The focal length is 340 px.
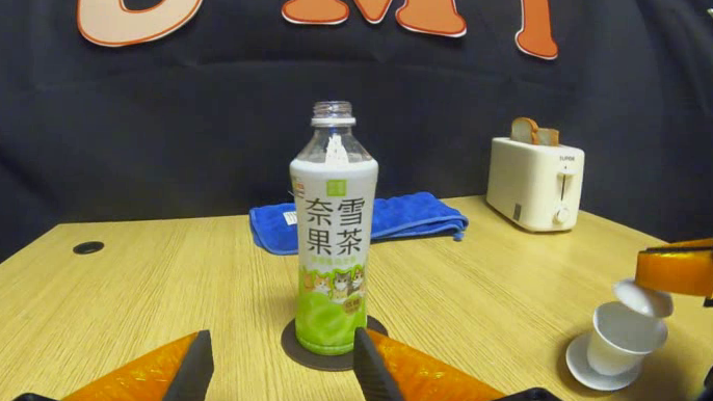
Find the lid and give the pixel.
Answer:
[642,298]

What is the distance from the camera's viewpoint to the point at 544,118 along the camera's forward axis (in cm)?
82.2

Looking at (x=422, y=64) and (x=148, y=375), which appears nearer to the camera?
(x=148, y=375)

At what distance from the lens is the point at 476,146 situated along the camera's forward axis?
0.78 metres

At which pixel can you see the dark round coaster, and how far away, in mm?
(288,344), 278 mm

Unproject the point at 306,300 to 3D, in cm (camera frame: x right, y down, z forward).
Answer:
(-3.9, 9.6, 26.5)

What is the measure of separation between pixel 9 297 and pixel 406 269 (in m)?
0.55

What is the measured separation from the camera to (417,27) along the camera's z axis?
0.62 meters

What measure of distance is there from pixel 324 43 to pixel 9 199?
855mm

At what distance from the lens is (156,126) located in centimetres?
55.9

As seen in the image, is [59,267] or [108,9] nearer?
[59,267]

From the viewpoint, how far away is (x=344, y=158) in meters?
0.23

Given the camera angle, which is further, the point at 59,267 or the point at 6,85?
the point at 6,85

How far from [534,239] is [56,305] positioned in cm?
75.6

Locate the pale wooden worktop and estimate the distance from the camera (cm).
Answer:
(112, 303), 28.9 cm

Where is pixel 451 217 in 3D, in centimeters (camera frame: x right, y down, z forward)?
(17.0, 3.4, 57.2)

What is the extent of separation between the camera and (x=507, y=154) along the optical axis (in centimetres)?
66.1

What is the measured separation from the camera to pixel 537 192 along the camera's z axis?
572 millimetres

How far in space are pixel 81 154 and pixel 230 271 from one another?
480 millimetres

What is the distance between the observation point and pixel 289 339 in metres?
0.28
